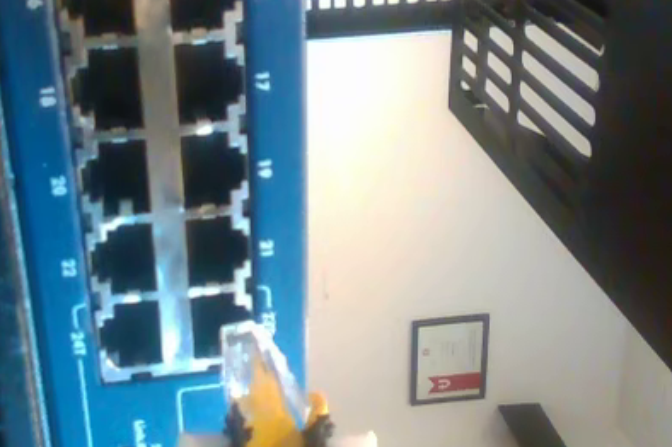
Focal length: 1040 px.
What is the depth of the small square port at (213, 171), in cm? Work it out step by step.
Actual size ≈ 1.1 cm
Edges: (211, 135), (216, 205)
Size in pixels = √((216 - 211)² + (205 - 135)²) = 70 px
Distance from the camera = focal length × actual size / size in pixels = 1040 × 1.1 / 70 = 16.3 cm
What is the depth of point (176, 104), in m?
0.155
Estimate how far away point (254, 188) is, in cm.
16.3
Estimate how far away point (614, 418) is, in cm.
292.9
